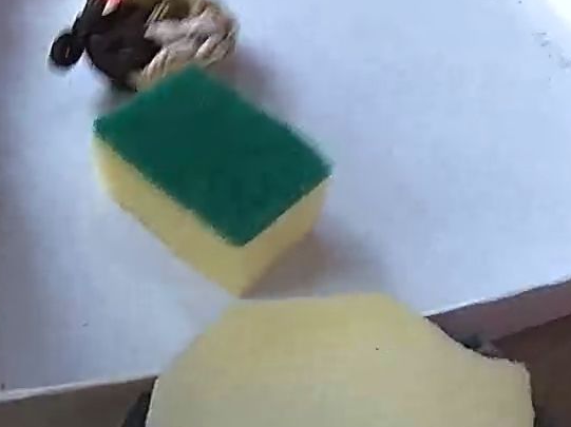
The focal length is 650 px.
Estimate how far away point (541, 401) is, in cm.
17.9
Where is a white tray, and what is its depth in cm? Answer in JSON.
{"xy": [536, 149], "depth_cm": 24.0}
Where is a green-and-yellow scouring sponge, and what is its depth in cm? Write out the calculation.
Position in the image: (220, 177)
Edge pixels: (153, 231), (260, 110)
Size in the image = √((260 − 153)² + (231 − 110)²) = 162 px
True size ≈ 4.4 cm
Distance from the camera = focal length × true size ÷ size in the image = 650 × 4.4 ÷ 162 = 17.7 cm
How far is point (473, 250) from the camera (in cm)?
20.2
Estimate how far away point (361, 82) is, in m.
0.240
